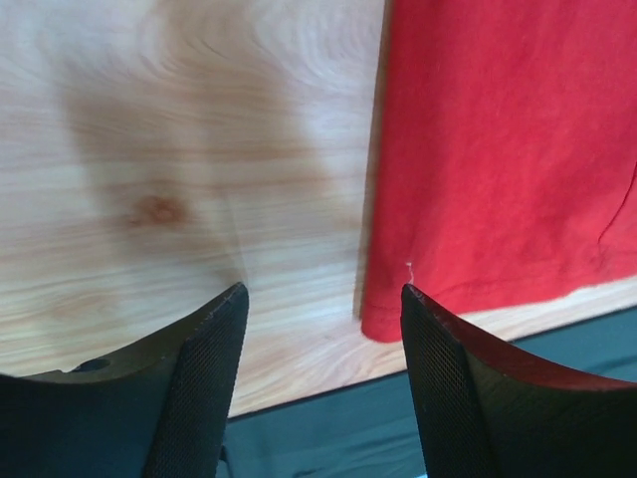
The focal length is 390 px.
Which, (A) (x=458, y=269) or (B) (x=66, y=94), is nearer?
(B) (x=66, y=94)

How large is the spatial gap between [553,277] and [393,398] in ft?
0.359

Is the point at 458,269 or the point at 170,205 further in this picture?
the point at 458,269

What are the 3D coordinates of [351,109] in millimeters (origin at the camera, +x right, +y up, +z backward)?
(9, 43, -126)

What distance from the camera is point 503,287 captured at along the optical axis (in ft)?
0.641

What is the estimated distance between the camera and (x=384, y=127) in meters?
0.132

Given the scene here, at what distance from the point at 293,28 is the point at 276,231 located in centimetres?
6.6

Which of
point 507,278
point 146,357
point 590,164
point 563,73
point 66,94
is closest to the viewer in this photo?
point 146,357

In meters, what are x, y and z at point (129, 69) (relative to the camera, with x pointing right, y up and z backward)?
(-0.052, 0.045, -0.101)

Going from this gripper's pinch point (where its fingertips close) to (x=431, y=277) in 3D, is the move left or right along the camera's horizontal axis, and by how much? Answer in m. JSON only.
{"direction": "right", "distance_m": 0.048}

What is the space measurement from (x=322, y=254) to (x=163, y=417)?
0.090 meters

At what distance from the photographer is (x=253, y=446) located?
205mm

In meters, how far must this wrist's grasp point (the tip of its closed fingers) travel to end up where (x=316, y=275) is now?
0.012

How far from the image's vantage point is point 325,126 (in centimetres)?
12.6

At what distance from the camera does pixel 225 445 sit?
0.646ft

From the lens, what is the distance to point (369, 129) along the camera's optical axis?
132mm

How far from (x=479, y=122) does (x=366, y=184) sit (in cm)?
4.7

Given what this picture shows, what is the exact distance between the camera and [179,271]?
138 millimetres

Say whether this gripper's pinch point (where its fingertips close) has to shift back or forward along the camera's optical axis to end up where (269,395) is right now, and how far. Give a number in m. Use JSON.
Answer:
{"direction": "forward", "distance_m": 0.041}

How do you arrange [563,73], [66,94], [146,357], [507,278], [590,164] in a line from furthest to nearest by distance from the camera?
[507,278] → [590,164] → [563,73] → [66,94] → [146,357]

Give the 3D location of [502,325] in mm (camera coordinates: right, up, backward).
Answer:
(101, -48, -220)

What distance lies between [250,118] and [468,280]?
126 mm

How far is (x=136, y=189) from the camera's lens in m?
0.118

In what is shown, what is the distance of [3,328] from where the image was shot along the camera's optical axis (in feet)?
0.422

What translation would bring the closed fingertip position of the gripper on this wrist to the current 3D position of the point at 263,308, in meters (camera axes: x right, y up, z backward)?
(-0.024, -0.007, -0.010)

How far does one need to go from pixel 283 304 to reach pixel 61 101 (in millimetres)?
101

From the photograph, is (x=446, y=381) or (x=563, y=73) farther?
(x=563, y=73)
